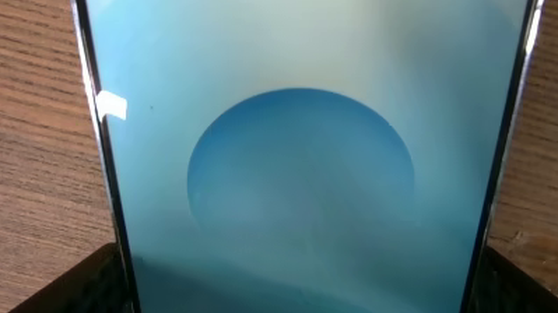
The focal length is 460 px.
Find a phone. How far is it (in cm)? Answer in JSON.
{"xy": [306, 44], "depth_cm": 7.0}
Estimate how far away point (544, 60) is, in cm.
12.1
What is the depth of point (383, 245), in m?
0.084
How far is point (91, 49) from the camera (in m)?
0.072
